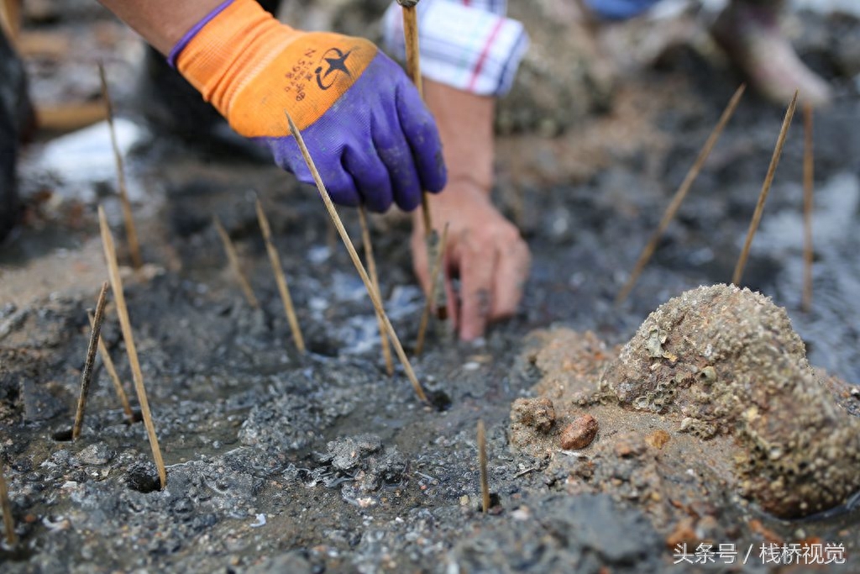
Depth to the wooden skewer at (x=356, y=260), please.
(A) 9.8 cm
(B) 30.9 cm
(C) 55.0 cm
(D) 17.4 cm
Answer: (C) 55.0 cm
